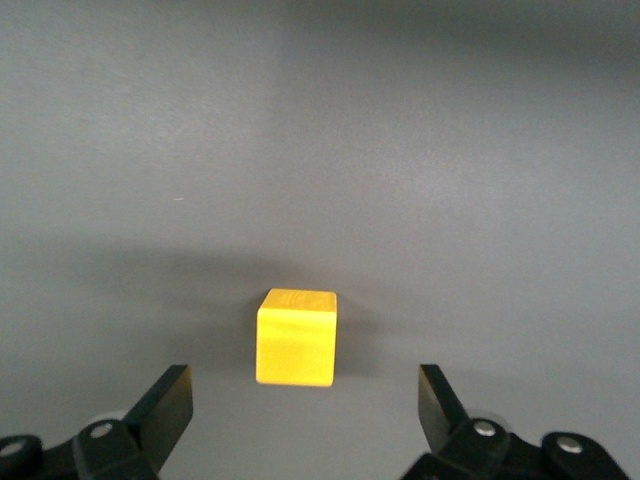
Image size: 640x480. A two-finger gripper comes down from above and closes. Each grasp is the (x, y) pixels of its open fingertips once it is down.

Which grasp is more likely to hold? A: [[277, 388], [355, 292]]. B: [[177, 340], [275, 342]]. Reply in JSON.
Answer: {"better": "A", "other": "finger_hits_object"}

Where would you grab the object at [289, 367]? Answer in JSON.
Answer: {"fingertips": [[249, 330], [348, 334]]}

